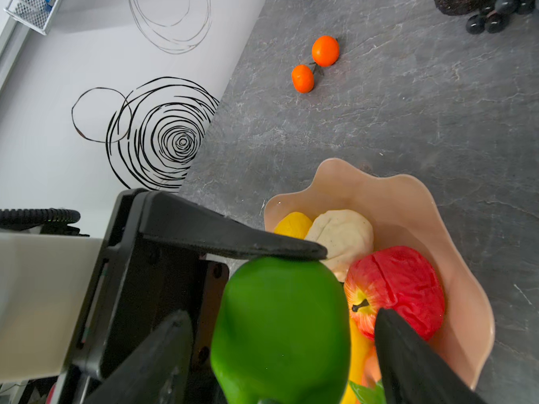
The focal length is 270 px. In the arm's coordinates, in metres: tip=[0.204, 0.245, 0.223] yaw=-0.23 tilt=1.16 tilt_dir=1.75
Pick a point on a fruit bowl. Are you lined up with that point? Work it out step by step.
Fruit bowl: at (395, 202)
Going straight down, the gripper lands at: (278, 322)
Error right in the image ~ -0.005 m, after correcting for the viewing angle (in raw pixels, the point is right of the landing spot)
Error up in the image ~ 0.099 m
Image right, in the arm's axes = (cos(yaw), sin(yaw)) = (cos(-0.23), sin(-0.23)) = (0.974, -0.228)
Image up, in the arm's axes = (-sin(yaw), cos(yaw)) = (0.228, 0.974)
Move = error right * image right + error up * image up = -0.005 * (0.974, -0.228) + 0.099 * (0.228, 0.974) = (0.018, 0.098) m
New position = tip + move = (0.204, 0.245) + (0.018, 0.098) = (0.222, 0.343) m
Length of the move = sqrt(0.018**2 + 0.098**2) = 0.100 m
Lined up (within 0.02 m)? 0.100 >= 0.02, so no
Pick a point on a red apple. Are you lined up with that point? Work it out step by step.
Red apple: at (392, 280)
Going straight down, the gripper lands at: (278, 322)
Error right in the image ~ -0.007 m, after correcting for the viewing angle (in raw pixels, the point is right of the landing spot)
Error up in the image ~ 0.029 m
Image right, in the arm's axes = (cos(yaw), sin(yaw)) = (cos(-0.23), sin(-0.23)) = (0.974, -0.228)
Image up, in the arm's axes = (-sin(yaw), cos(yaw)) = (0.228, 0.974)
Move = error right * image right + error up * image up = -0.007 * (0.974, -0.228) + 0.029 * (0.228, 0.974) = (0.000, 0.030) m
New position = tip + move = (0.204, 0.245) + (0.000, 0.030) = (0.204, 0.275) m
Length of the move = sqrt(0.000**2 + 0.030**2) = 0.030 m
Lined up (within 0.02 m)? 0.030 >= 0.02, so no
